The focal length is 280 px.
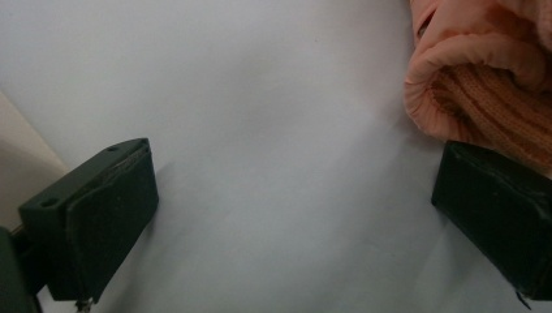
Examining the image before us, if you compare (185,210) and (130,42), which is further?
(130,42)

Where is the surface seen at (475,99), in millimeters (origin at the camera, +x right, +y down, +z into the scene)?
(61, -17, 84)

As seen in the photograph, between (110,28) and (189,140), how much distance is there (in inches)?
2.77

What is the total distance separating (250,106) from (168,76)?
37mm

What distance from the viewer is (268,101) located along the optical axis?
11.4 centimetres

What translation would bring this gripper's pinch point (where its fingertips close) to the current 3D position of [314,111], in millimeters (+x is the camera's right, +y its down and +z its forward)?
(5, -24, 1)

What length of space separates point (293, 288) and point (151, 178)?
5.4 cm

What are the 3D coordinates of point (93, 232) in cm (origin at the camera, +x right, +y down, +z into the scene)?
(-3.9, 1.7, 6.0)

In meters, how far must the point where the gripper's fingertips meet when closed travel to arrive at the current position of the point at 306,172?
0.010

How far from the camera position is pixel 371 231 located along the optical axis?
95 millimetres

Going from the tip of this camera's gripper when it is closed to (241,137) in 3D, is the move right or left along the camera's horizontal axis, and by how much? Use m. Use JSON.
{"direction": "left", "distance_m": 0.023}

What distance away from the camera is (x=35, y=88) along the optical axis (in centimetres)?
11.2

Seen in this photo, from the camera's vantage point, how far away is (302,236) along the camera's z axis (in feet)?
0.306

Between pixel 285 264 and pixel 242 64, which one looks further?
pixel 242 64

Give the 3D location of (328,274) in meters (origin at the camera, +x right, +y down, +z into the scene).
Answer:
(0.017, 0.037, 0.089)

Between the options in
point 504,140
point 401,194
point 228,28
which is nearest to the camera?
point 504,140

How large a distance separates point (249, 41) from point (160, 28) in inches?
1.62

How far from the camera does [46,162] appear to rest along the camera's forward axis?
9.8 centimetres

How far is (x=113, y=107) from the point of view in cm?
11.0

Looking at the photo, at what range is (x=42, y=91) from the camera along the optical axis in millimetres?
112

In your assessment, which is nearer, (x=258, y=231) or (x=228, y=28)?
(x=258, y=231)

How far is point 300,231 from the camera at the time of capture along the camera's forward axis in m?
0.094

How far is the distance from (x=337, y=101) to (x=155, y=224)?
0.267 feet

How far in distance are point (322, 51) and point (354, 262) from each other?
0.089 metres

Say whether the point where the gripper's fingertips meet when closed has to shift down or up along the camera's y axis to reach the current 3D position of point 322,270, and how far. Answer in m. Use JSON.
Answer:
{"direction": "down", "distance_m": 0.030}

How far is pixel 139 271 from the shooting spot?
3.23 inches

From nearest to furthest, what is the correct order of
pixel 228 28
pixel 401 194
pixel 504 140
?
pixel 504 140, pixel 401 194, pixel 228 28
